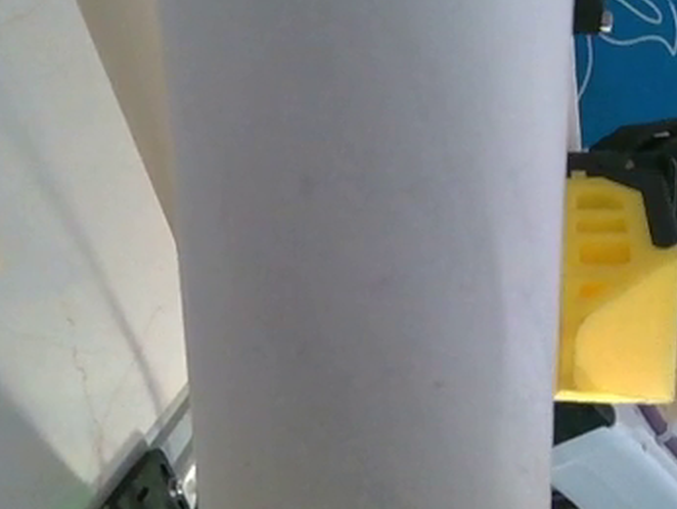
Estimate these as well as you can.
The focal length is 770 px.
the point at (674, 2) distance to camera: 62.2 centimetres
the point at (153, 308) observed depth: 65.9 centimetres
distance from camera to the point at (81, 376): 55.0 centimetres
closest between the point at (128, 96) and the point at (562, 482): the point at (562, 482)
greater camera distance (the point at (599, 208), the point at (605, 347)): the point at (599, 208)
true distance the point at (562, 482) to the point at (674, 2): 43.5 centimetres
